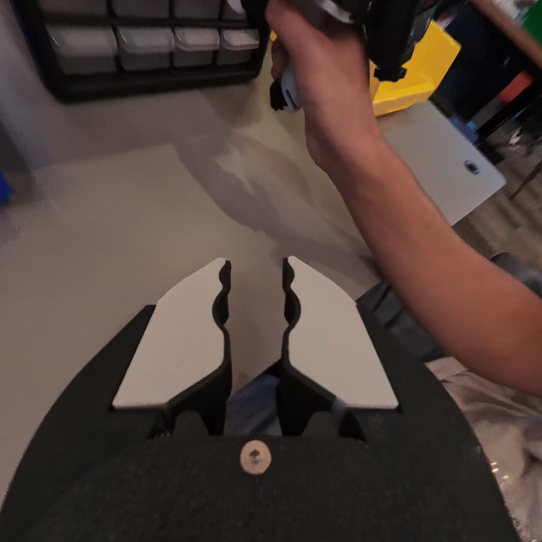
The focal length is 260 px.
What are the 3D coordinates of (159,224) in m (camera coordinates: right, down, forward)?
(-0.106, -0.043, 0.237)

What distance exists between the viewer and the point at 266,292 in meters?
0.245

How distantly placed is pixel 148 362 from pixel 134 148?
27.1 centimetres

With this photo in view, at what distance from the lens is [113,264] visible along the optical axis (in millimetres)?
206

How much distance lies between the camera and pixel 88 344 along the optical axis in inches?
6.90

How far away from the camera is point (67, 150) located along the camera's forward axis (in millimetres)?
236

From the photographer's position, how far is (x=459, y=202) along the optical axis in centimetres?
45.1

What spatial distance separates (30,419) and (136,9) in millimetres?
353

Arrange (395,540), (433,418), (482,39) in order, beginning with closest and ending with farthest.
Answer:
(395,540)
(433,418)
(482,39)

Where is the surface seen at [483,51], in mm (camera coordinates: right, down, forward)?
(1100, -1139, 1441)

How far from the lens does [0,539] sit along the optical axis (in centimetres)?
3.9

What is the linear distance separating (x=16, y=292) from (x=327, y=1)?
11.57 inches

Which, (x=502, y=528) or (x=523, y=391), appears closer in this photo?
(x=502, y=528)

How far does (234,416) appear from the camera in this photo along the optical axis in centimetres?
21.1

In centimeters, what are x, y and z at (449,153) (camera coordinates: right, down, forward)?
(33.7, -22.2, 51.7)

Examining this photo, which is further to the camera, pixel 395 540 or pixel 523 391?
pixel 523 391

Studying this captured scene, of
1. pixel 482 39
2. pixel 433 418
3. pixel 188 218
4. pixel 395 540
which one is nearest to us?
pixel 395 540

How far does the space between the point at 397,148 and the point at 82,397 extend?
1.744 feet

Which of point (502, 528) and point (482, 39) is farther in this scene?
point (482, 39)

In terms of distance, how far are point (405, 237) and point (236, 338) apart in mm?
183

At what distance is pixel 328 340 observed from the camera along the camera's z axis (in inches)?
3.13

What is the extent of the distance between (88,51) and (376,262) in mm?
361

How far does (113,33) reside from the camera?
0.246 meters
